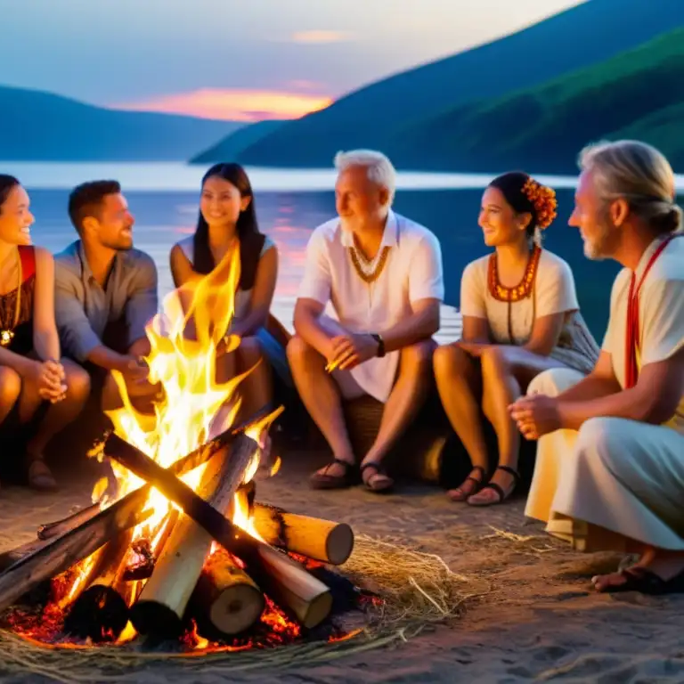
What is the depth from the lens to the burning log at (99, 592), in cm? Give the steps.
Opposite edges: (129, 532), (72, 638)
Real size across the view ~ 37.7 cm
Size in pixels = sqrt((129 - 72)**2 + (638 - 532)**2) = 120 px
Focal length ~ 1160 px
Distance from the camera = focal length * real size / size in pixels = 1160 * 37.7 / 120 = 364.4 cm
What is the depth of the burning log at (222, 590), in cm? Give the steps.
Opposite edges: (203, 567), (255, 624)
Real size across the view ~ 23.9 cm
Size in pixels = sqrt((255 - 203)**2 + (624 - 567)**2) = 77 px
Distance from the camera = focal length * real size / size in pixels = 1160 * 23.9 / 77 = 360.1 cm
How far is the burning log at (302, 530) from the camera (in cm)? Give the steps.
Opposite edges: (253, 523), (353, 548)
Real size across the view ~ 36.7 cm
Size in pixels = sqrt((353 - 253)**2 + (548 - 523)**2) = 103 px
Distance from the camera = focal length * real size / size in pixels = 1160 * 36.7 / 103 = 413.3 cm
